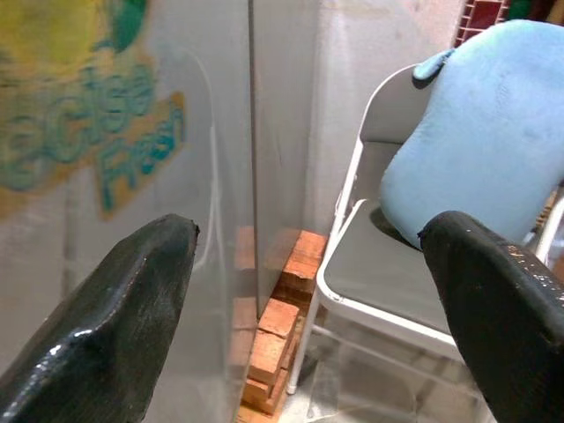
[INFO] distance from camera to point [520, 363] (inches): 2.6
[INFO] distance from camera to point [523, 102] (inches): 24.9
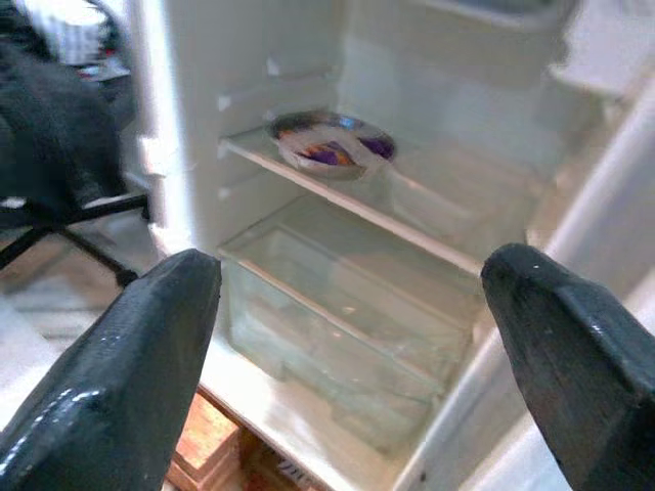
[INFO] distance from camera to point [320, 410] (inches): 25.6
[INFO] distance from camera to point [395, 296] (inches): 23.6
